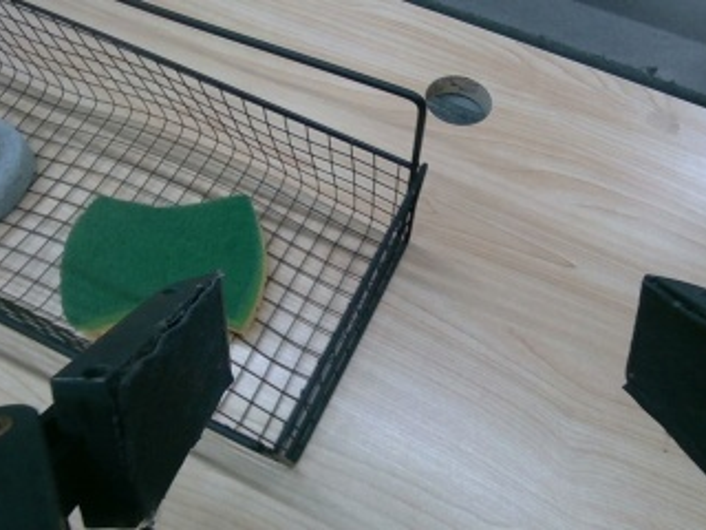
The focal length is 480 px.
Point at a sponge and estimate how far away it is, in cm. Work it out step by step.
Location: (155, 259)
Edge pixels: (60, 266), (263, 263)
Size in pixels = sqrt((263 - 60)^2 + (266 - 263)^2) = 203 px
Real size: about 10.6 cm
Depth = focal length * real size / size in pixels = 480 * 10.6 / 203 = 25.1 cm
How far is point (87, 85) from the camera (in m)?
0.338
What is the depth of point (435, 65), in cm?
36.8
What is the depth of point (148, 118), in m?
0.324
